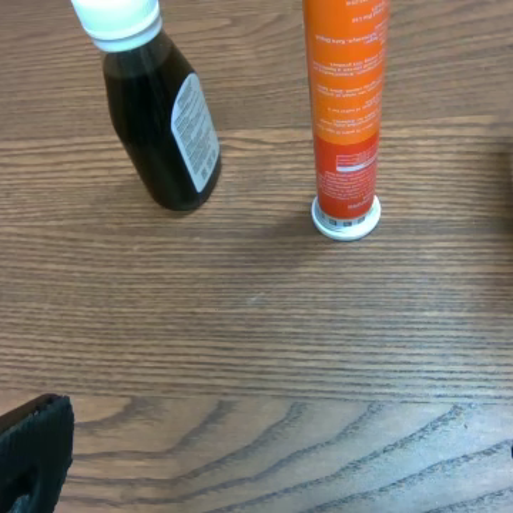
Looking down the gripper's axis, the fingertips are behind the orange tube by 8 centimeters.
In this camera frame, the fingers aim at the orange tube once they move up.
To bring the tool in line with the orange tube, nudge it right.
To point right at the white cap seen at (x=117, y=23), the image-frame shift for the gripper is up.
The white cap seen at (x=117, y=23) has a depth from the camera of 17 centimeters.
The sideways correction needed to align the end effector with the white cap seen at (x=117, y=23) is 6 centimeters left.
